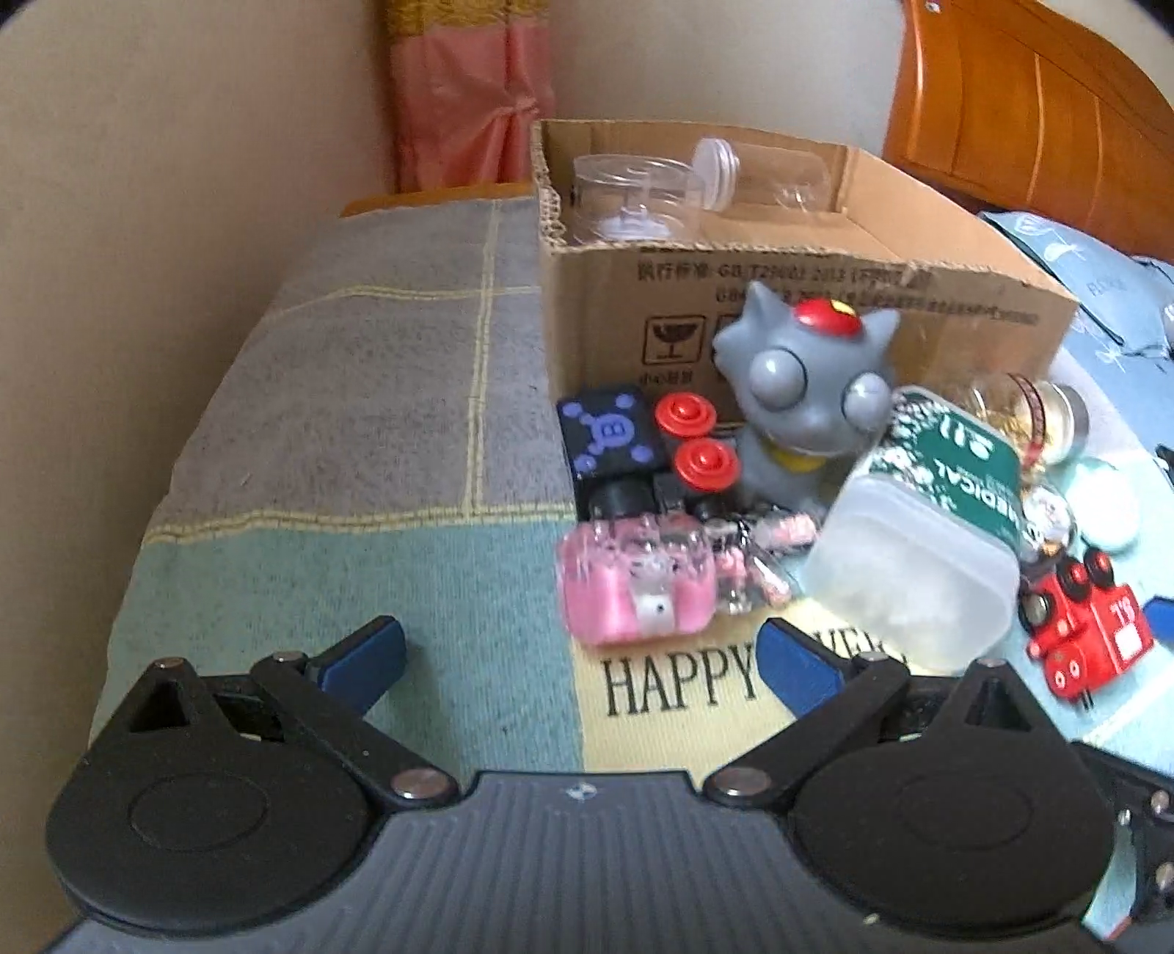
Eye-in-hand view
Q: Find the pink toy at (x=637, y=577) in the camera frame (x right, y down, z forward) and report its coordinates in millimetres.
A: (14, 21, 135)
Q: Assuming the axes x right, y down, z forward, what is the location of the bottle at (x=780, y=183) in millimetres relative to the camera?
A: (151, -233, 346)
